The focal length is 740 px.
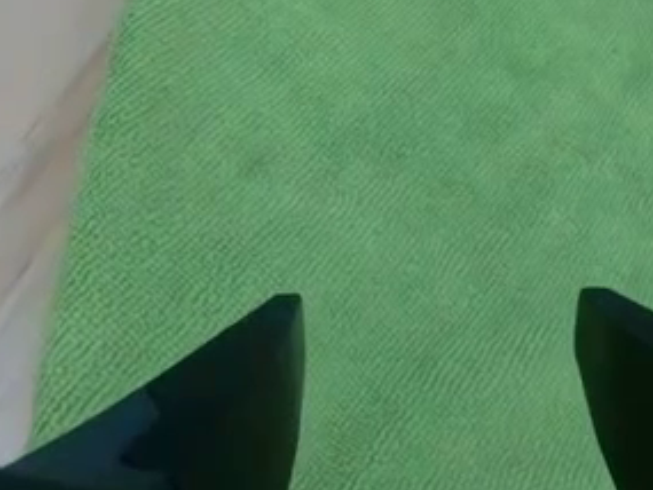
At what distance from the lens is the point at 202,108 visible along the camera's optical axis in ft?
0.730

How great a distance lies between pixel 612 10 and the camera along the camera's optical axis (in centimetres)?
27.4

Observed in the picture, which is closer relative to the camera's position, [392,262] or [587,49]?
[392,262]

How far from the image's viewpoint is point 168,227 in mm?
208

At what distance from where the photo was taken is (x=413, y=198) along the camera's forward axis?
0.228 meters

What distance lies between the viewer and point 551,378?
0.715 feet

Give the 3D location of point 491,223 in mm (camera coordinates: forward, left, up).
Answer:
(231, -52, 7)

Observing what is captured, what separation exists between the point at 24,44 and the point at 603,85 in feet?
0.635

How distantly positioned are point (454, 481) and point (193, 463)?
0.154m

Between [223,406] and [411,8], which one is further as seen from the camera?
[411,8]

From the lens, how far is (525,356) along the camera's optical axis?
8.61 inches

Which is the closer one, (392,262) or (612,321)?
(612,321)

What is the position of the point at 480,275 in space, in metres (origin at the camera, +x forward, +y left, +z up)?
(0.224, -0.047, -0.009)

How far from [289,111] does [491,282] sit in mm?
81

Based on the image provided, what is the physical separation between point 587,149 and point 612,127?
0.015m

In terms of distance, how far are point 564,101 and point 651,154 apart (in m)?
0.036

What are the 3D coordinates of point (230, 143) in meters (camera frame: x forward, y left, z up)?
(0.221, 0.028, 0.030)

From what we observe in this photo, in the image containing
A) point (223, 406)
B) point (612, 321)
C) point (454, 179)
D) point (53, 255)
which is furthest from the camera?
point (454, 179)

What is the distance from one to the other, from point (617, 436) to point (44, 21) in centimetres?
19.8

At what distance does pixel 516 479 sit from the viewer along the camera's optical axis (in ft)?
0.674

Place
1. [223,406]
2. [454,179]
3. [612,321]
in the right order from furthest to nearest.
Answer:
[454,179], [612,321], [223,406]

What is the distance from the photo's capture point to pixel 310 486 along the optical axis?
193mm

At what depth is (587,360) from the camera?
0.100 metres
